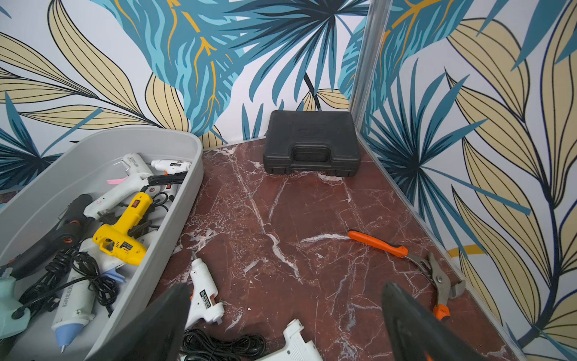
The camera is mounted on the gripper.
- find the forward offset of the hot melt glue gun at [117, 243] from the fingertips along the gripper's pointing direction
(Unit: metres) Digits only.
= 0.210
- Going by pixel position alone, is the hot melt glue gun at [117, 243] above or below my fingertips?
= Above
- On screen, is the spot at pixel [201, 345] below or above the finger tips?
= Below
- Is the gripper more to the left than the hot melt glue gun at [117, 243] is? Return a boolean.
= False
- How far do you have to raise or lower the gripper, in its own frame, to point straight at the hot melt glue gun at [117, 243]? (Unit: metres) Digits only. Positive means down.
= 0.172
